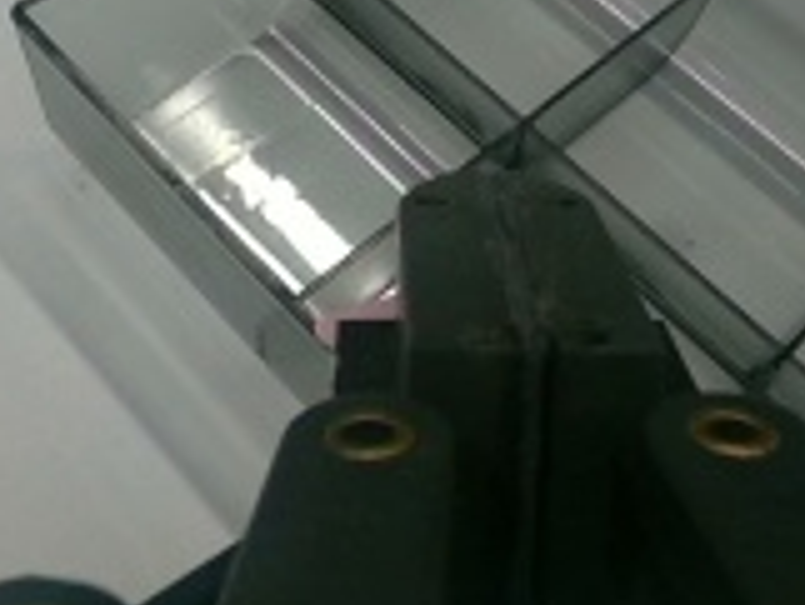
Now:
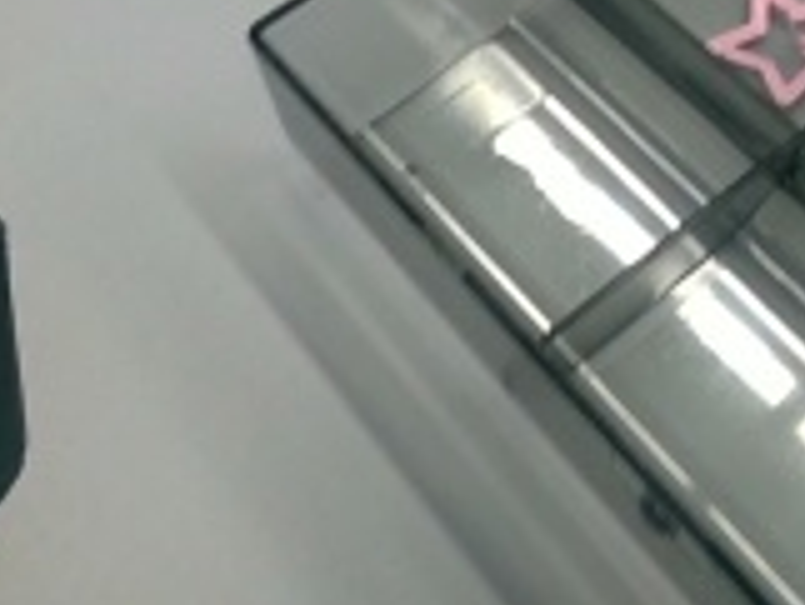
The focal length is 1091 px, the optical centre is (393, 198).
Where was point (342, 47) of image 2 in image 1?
[106, 33]
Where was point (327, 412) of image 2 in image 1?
[85, 390]
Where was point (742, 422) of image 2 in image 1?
hidden
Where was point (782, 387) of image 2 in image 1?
hidden
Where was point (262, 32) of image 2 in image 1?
[26, 9]
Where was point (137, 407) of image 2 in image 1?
out of view
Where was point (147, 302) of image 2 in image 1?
out of view
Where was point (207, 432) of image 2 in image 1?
out of view
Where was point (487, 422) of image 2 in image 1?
[243, 394]
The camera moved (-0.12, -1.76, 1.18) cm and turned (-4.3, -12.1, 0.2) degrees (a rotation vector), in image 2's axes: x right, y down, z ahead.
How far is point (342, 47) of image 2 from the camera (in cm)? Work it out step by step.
Same point in image 1: (106, 33)
Lens distortion: small
With the camera's turn undone = (106, 33) rotated by (4.3, 12.1, -0.2) degrees = (340, -45)
Shift in y = -45 - 47 = -92 px
Pixels from centre = -45 - 198 = -243 px
Depth = (focal length · move down - pixels from centre · move ahead) / shift = (1091 · (-1.76) - (-243) · 1.18) / (-92) = (-1920.16 - (-286.74)) / (-92) = -1633.42 / (-92) = 17.8 cm
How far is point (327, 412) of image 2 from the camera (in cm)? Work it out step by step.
Same point in image 1: (85, 390)
Lens distortion: small
With the camera's turn undone = (85, 390) rotated by (4.3, 12.1, -0.2) degrees = (326, 302)
Shift in y = 302 - 412 = -110 px
Pixels from centre = 302 - 198 = 104 px
Depth = (focal length · move down - pixels from centre · move ahead) / shift = (1091 · (-1.76) - 104 · 1.18) / (-110) = (-1920.16 - 122.72) / (-110) = -2042.88 / (-110) = 18.6 cm
